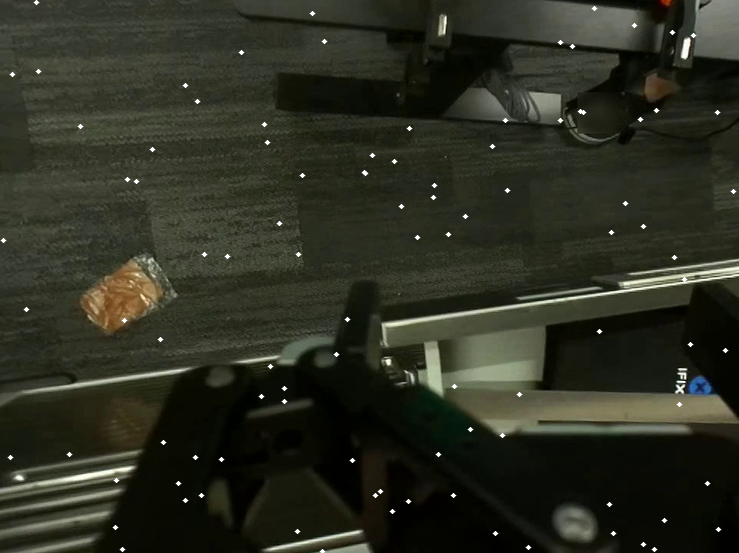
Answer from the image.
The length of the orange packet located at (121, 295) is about 0.2 m.
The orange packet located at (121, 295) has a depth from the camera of 1.3 m.
